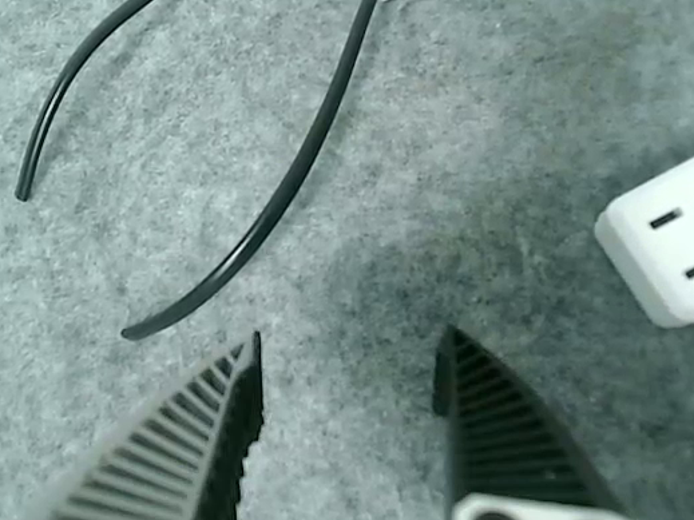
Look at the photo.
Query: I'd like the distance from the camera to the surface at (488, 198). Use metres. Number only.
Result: 0.158
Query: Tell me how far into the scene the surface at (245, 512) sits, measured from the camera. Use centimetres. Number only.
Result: 15.7
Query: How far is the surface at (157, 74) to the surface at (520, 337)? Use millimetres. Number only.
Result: 135
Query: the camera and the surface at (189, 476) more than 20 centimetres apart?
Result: no
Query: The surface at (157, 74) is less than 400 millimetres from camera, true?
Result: yes
